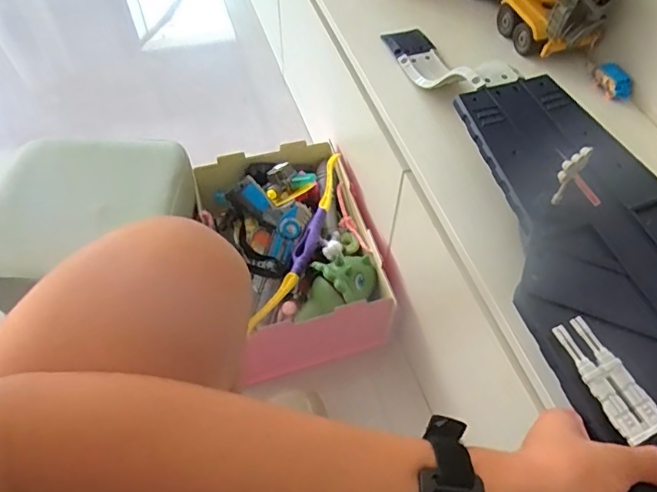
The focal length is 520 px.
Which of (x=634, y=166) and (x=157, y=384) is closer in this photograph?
(x=157, y=384)

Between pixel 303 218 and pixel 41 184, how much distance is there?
0.405 metres

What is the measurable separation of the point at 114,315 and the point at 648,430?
34.9cm

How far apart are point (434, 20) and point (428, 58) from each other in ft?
0.589

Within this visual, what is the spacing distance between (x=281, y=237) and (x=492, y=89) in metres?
0.399

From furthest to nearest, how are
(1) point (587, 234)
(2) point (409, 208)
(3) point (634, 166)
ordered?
(2) point (409, 208) → (3) point (634, 166) → (1) point (587, 234)

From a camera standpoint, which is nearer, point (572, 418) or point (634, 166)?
point (572, 418)

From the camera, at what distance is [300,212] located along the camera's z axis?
80.0cm

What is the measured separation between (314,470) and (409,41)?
1.943 feet

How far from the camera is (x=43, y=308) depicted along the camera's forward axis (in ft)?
1.051

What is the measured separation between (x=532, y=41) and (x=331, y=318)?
1.556ft

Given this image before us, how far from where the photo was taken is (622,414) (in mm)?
337

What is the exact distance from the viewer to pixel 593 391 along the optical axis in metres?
0.348

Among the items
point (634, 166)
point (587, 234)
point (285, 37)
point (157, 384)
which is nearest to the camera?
point (157, 384)

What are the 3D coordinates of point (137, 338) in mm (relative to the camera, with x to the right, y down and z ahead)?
(-117, 56, 330)

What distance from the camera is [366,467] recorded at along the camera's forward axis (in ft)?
0.870

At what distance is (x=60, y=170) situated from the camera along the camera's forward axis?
79.1cm

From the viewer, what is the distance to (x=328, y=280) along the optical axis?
2.470 ft

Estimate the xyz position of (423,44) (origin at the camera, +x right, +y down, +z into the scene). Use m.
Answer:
(0.132, -0.280, 0.695)

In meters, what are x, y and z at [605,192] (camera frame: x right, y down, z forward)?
(0.254, -0.049, 0.455)

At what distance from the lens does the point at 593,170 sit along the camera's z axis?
465 mm

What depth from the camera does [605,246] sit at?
42.0cm

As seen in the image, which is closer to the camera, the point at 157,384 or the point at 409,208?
the point at 157,384
